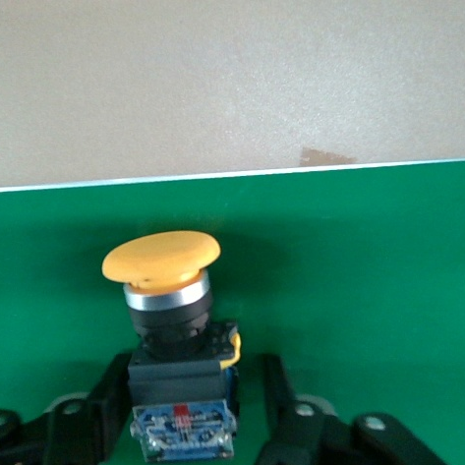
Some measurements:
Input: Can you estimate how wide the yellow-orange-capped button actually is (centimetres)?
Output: About 3.9 cm across.
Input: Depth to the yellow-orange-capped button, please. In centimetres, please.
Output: Depth: 12.1 cm.
